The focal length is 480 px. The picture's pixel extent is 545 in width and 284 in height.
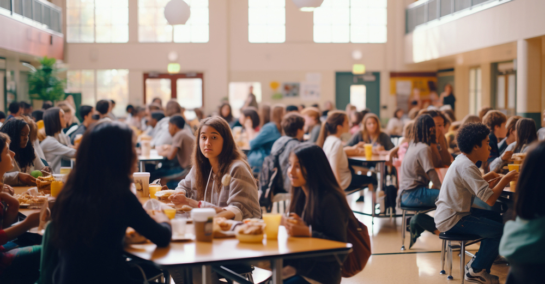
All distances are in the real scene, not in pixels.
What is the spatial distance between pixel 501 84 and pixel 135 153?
12.4m

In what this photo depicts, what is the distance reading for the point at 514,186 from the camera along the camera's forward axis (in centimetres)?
354

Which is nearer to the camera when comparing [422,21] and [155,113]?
[155,113]

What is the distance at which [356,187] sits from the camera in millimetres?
5613

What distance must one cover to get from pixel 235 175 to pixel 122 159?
1020 mm

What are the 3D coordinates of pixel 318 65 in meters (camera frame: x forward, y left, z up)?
(14.70, -1.42, 2.34)

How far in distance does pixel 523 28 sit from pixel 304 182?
753cm

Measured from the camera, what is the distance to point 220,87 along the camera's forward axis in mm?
14672

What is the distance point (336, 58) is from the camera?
579 inches

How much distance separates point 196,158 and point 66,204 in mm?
1251

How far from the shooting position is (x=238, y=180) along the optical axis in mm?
2842

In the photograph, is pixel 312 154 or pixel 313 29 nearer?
pixel 312 154

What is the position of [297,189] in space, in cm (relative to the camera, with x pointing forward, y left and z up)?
(238, -13, -24)

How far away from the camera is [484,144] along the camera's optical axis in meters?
3.26

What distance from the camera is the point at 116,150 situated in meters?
1.91

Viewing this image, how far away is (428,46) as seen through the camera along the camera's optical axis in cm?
1255

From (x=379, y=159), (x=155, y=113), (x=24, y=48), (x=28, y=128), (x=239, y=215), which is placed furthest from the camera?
(x=24, y=48)

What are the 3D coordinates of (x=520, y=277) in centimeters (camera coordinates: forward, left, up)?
(192, -99, -54)

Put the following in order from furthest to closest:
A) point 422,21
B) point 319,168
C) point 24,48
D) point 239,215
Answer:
point 422,21 > point 24,48 > point 239,215 > point 319,168

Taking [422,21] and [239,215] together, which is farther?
[422,21]

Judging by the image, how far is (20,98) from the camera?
41.6 feet

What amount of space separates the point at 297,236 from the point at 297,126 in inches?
120

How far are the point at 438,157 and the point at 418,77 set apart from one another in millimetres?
10931
